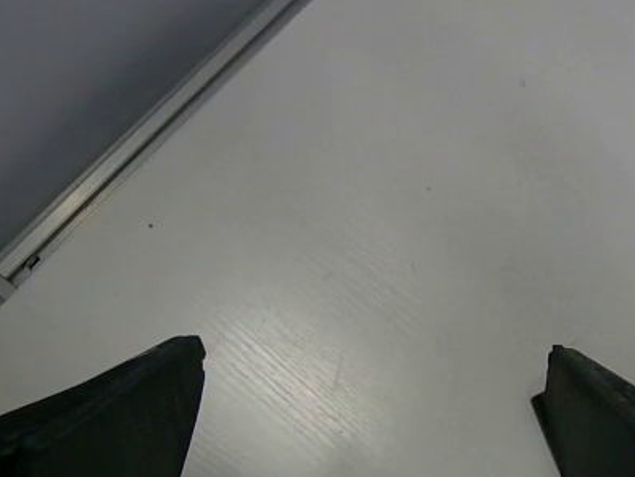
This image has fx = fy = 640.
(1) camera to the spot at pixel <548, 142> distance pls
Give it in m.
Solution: 0.440 m
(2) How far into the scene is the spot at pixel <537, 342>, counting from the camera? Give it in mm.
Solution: 391 mm
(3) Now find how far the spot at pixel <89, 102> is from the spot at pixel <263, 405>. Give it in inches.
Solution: 8.8 in
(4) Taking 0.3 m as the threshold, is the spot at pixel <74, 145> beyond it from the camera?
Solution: Yep
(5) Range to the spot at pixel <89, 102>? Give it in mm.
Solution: 432 mm
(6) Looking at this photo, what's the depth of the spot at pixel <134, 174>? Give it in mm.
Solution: 418 mm
